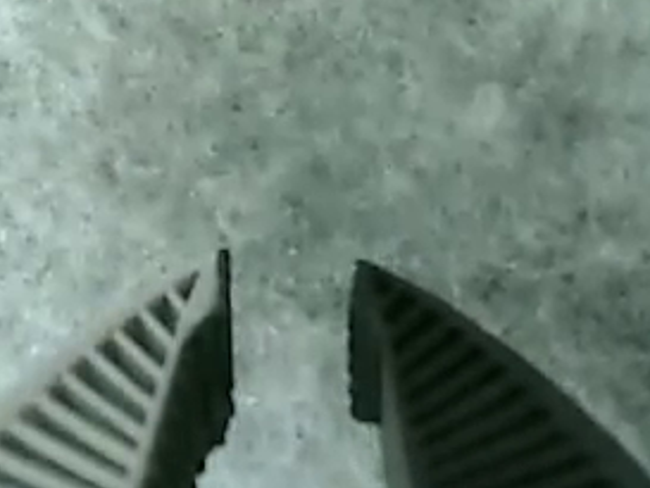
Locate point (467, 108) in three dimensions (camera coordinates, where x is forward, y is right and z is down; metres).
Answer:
(0.126, 0.017, -0.016)

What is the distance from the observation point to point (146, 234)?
0.433 feet

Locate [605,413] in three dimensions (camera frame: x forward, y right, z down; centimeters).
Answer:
(12.8, 3.2, 1.9)

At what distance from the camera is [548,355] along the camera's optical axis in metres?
0.13

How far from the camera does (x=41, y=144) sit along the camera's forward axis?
0.434 ft

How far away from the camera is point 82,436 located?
0.310ft

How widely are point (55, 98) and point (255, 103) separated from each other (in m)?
0.03

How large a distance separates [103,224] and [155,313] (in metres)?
0.03

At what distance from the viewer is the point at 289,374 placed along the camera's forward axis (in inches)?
5.19

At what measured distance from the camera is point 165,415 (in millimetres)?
98

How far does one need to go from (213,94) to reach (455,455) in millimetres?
60

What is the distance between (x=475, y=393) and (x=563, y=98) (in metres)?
0.05

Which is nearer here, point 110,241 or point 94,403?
point 94,403

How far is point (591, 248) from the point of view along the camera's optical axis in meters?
0.13

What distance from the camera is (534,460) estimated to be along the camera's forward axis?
0.276 feet

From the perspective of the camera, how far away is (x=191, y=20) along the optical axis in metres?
0.13

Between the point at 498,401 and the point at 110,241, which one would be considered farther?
the point at 110,241

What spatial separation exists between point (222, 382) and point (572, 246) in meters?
0.04

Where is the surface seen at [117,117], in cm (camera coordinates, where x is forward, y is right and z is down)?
(13.1, -2.5, -1.5)

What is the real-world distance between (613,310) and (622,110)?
0.076ft

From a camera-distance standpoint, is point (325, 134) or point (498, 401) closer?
point (498, 401)
